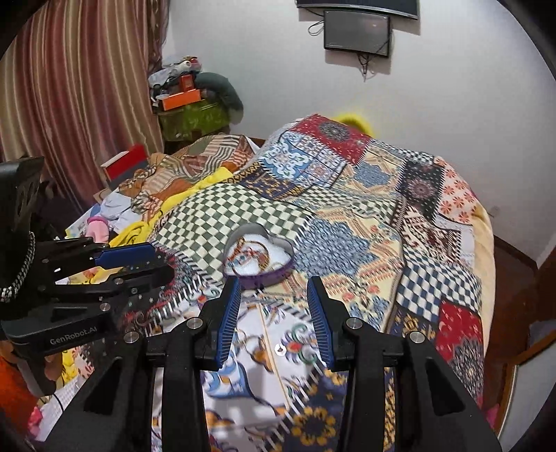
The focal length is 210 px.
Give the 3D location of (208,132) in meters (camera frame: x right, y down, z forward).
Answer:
(-0.492, -0.769, 1.529)

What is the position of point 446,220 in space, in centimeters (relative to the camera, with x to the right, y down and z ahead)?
(49.4, -2.7, 45.8)

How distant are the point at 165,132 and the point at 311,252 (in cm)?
176.9

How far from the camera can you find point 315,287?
0.349ft

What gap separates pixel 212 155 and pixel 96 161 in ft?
3.572

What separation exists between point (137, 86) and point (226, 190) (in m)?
1.710

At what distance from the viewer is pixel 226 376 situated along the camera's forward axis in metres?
0.170

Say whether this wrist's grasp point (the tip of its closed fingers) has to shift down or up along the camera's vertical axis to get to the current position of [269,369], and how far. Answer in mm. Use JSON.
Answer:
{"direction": "down", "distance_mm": 101}

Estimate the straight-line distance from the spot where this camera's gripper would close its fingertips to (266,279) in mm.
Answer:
151

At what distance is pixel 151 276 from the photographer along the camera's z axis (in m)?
0.140

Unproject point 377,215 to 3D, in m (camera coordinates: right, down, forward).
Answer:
(0.203, -0.028, 0.372)

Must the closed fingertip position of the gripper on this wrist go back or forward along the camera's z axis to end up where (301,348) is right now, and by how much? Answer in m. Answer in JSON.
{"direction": "forward", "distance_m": 0.069}

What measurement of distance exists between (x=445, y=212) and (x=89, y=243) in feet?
2.420

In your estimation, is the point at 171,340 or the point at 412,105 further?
the point at 412,105

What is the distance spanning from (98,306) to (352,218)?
383mm

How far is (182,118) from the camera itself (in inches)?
52.87

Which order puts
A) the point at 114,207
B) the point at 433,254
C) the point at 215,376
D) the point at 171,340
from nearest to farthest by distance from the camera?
1. the point at 171,340
2. the point at 215,376
3. the point at 433,254
4. the point at 114,207

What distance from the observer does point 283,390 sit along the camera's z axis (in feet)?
0.527

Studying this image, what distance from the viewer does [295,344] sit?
0.667 ft

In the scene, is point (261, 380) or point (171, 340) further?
point (261, 380)

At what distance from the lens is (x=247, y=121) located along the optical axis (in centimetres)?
163.8

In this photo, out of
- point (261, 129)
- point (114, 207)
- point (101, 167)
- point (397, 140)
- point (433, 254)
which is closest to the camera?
point (433, 254)

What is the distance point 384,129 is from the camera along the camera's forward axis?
44.55 inches

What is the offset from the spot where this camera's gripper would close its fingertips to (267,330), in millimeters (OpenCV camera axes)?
(-5, 71, 85)

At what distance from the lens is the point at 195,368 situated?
0.189 feet

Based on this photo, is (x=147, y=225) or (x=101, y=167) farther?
(x=101, y=167)

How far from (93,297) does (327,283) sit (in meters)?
0.244
